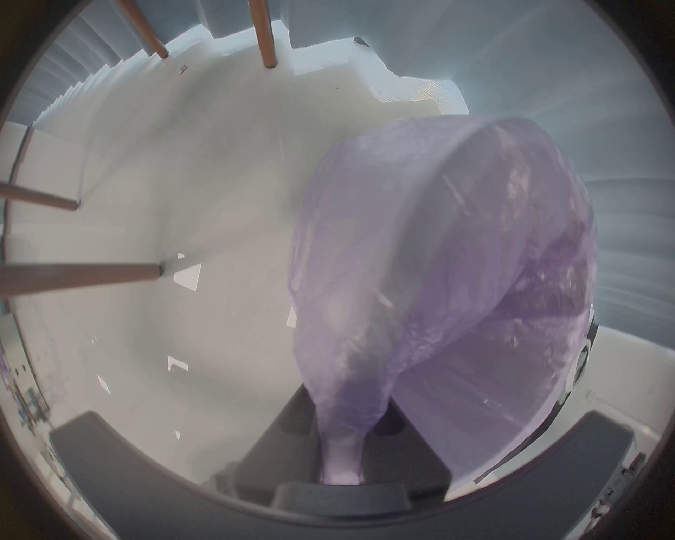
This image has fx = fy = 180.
(1) Of point <275, 398> and point <289, 106>, which has the smaller depth?
[A] point <275, 398>
[B] point <289, 106>
Solution: B
(2) So how far away from us is point <220, 306> in this picture?
[A] 156.4 cm
[B] 28.7 cm
[C] 88.8 cm
[D] 50.5 cm
Solution: B
(3) How far from the camera would you say point <254, 425> is?
[A] 57.5 cm
[B] 32.1 cm
Solution: B
